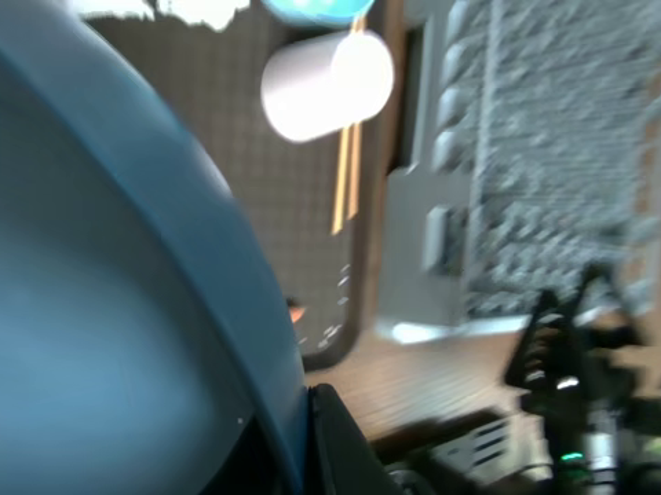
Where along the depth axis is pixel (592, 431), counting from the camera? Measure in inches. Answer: 13.4
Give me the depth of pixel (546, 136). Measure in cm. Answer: 59.7
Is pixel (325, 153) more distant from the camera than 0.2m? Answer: Yes
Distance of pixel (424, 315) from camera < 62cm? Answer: Yes
